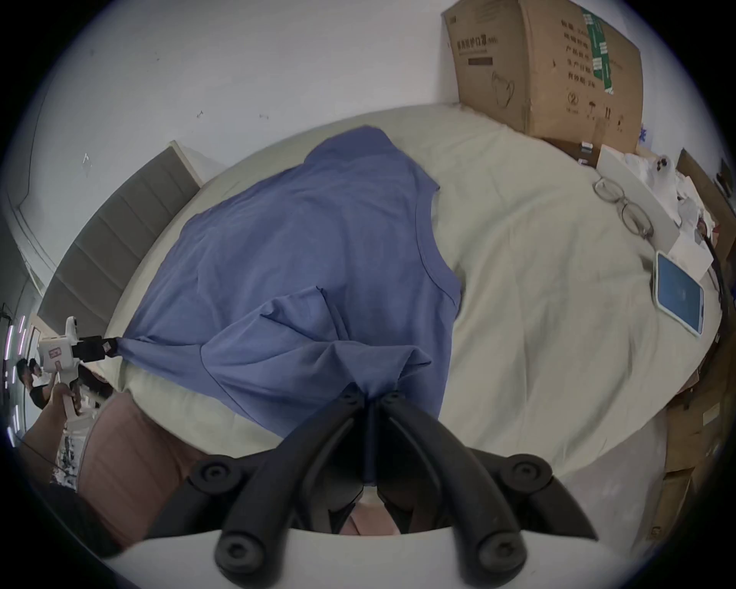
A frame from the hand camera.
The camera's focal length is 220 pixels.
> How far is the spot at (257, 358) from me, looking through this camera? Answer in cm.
17.6 centimetres
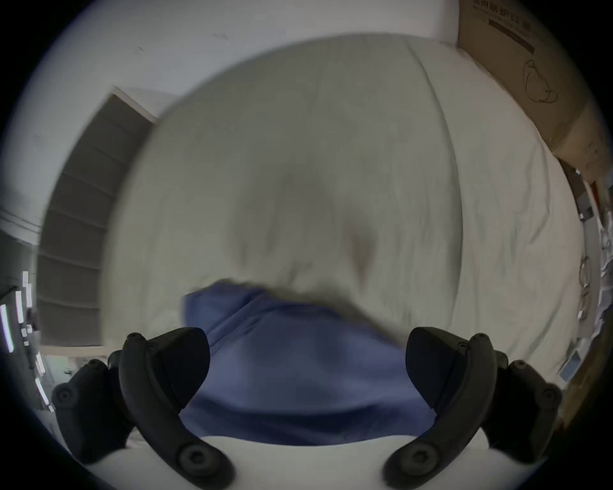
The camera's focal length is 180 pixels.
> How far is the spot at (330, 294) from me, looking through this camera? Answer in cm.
16.4 centimetres
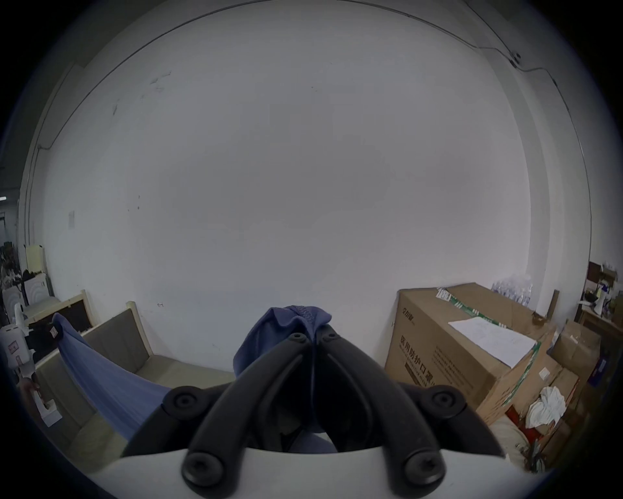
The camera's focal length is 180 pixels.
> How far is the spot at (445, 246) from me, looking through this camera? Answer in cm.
75.5 centimetres
